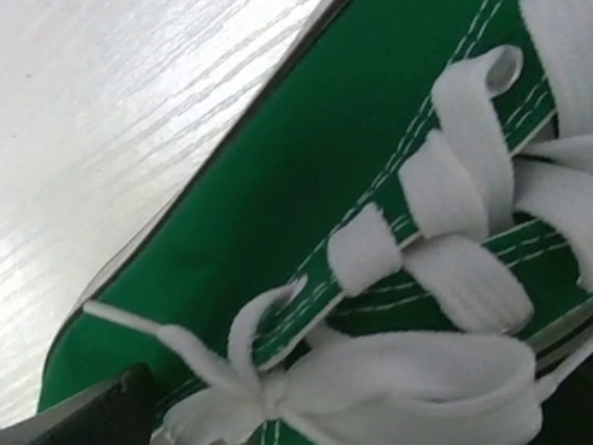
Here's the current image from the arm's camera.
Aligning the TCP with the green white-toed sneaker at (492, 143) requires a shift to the right.
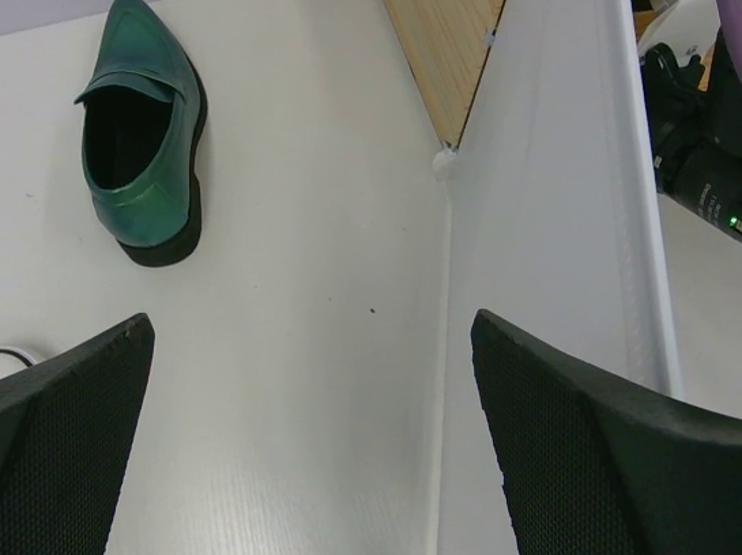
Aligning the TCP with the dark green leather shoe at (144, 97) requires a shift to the left.
